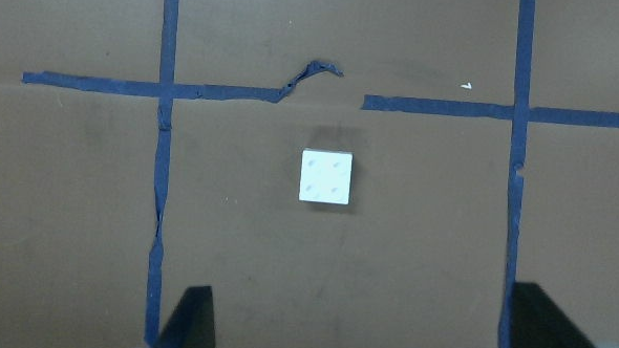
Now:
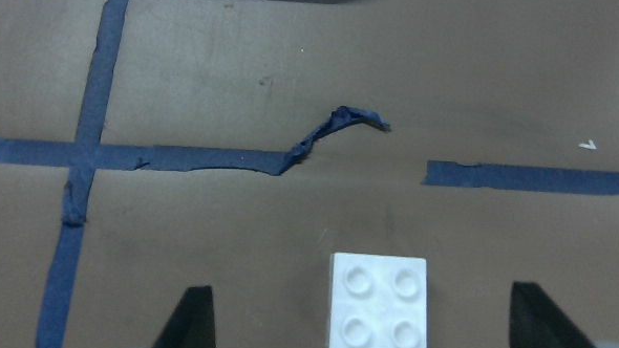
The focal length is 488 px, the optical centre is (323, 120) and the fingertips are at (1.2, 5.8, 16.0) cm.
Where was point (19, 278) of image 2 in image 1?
[140, 157]
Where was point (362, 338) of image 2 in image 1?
[314, 193]
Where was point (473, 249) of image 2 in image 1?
[386, 147]
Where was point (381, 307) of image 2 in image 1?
[325, 179]
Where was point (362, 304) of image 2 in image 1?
[315, 177]
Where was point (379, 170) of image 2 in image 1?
[335, 100]
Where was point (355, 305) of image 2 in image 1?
[312, 177]
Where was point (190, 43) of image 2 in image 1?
[220, 18]
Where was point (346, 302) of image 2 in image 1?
[308, 176]
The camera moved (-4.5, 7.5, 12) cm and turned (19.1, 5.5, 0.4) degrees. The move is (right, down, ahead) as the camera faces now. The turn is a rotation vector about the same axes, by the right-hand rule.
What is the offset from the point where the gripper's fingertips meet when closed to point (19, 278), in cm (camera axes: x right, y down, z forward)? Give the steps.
Match in image 1: (140, 157)
Lens distortion: small
With the camera's turn undone = (140, 157) rotated by (-19.1, -5.5, -0.4) degrees = (65, 339)
Disparity in y = 339 − 278 = 61 px
Pixels from centre = 339 − 120 = 219 px
Depth = (focal length × move down − pixels from centre × move ahead) / disparity = (488 × 7.5 − 219 × 12) / 61 = (3660 − 2628) / 61 = 1032 / 61 = 16.9 cm
Right of the camera = (x − centre x) × depth / focal length = (19 − 323) × 16.9 / 488 = -10.5 cm
Down from the camera = (y − centre y) × depth / focal length = (278 − 120) × 16.9 / 488 = 5.5 cm
From the fingertips = (right, down, depth) − fingertips = (-10.5, 5.5, 16.9) − (1.2, 5.8, 16.0) = (-11.7, -0.3, 0.9) cm
Is that point where the fingertips would close? no
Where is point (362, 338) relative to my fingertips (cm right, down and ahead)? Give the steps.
Match in image 1: (314, 193)
Lens distortion: small
With the camera's turn undone = (314, 193) rotated by (-19.1, -5.5, -0.4) degrees = (264, 377)
Disparity in x = 264 − 362 = -98 px
Pixels from centre = 264 − 323 = -59 px
Depth = (focal length × move right − pixels from centre × move ahead) / disparity = (488 × (-4.5) − (-59) × 12) / (-98) = (-2196 − (-708)) / (-98) = -1488 / (-98) = 15.2 cm
Right of the camera = (x − centre x) × depth / focal length = (362 − 323) × 15.2 / 488 = 1.2 cm
Down from the camera = (y − centre y) × depth / focal length = (338 − 120) × 15.2 / 488 = 6.8 cm
From the fingertips = (right, down, depth) − fingertips = (1.2, 6.8, 15.2) − (1.2, 5.8, 16.0) = (0.0, 1.0, -0.8) cm
Is that point where the fingertips would close? yes
